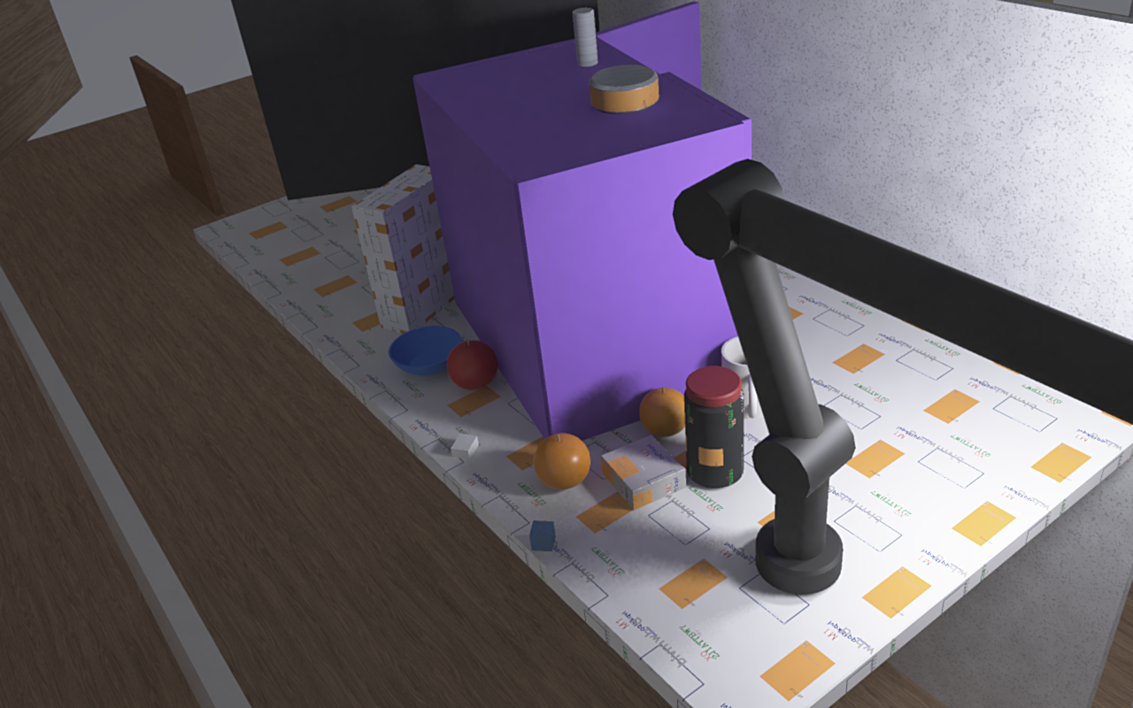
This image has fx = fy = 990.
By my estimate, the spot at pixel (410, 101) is 6 feet from the camera.
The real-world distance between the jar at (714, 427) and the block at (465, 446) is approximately 1 foot.
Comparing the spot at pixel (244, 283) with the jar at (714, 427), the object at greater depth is the spot at pixel (244, 283).
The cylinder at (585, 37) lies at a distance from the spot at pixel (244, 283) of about 3 feet.
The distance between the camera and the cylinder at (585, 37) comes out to 4 feet.
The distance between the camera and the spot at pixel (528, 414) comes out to 4 feet.
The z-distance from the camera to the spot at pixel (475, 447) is 4 feet.
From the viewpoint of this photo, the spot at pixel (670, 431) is 4 feet away.
